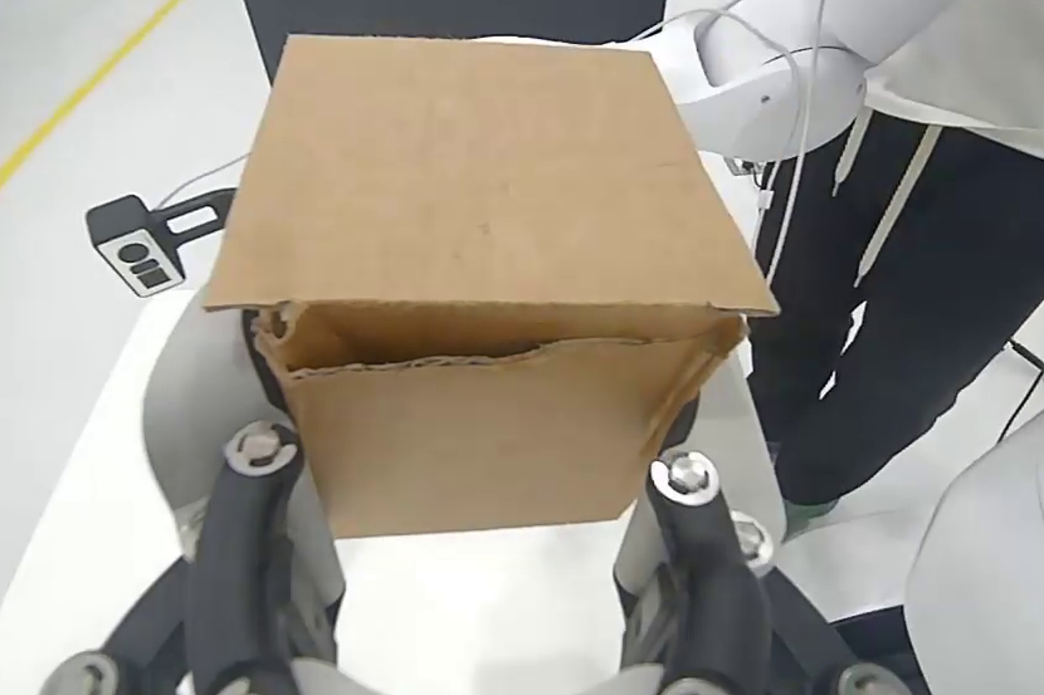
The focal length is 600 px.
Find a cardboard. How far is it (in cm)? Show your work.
Position in the image: (493, 262)
Edges: (208, 283), (770, 297)
Size in pixels = √((770 − 208)² + (297 − 283)²) = 562 px
Real size ≈ 8.7 cm
Depth = focal length × real size / size in pixels = 600 × 8.7 / 562 = 9.3 cm
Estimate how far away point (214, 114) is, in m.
2.486
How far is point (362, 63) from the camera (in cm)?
13.2
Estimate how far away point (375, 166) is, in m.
0.112
